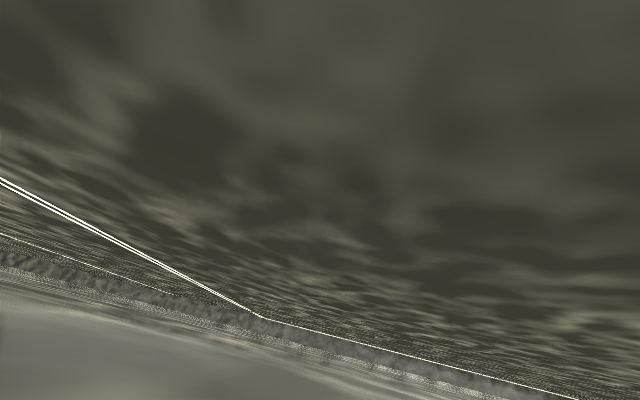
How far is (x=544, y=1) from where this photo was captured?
0.224 ft

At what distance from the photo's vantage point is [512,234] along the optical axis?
169 mm

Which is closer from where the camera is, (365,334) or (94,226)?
(94,226)

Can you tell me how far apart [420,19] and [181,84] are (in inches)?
3.91

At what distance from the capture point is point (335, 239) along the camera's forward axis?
0.248m

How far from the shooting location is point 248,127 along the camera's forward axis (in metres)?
0.138

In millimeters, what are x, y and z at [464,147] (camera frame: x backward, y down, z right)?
(-116, -22, 60)

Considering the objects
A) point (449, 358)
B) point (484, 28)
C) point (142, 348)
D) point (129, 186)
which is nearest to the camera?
point (484, 28)

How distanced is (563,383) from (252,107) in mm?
1422

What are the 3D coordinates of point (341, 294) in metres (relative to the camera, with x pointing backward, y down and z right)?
(-0.475, 0.161, 0.037)

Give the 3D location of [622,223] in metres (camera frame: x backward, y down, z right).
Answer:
(-0.136, 0.011, 0.147)

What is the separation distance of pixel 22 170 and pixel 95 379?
35.5 cm

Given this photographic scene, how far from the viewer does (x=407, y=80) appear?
9.5 cm

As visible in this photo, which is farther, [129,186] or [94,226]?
[94,226]

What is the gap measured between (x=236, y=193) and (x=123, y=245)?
0.493 metres

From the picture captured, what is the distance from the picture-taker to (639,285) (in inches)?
7.43

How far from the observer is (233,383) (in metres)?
0.080

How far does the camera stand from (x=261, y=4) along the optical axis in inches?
3.32

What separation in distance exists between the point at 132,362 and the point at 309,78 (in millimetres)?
103

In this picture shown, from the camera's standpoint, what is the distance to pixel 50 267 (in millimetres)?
2205

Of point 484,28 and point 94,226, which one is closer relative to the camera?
point 484,28

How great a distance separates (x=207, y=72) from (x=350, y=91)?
5.9 cm

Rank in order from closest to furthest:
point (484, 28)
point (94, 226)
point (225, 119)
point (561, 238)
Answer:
point (484, 28)
point (225, 119)
point (561, 238)
point (94, 226)
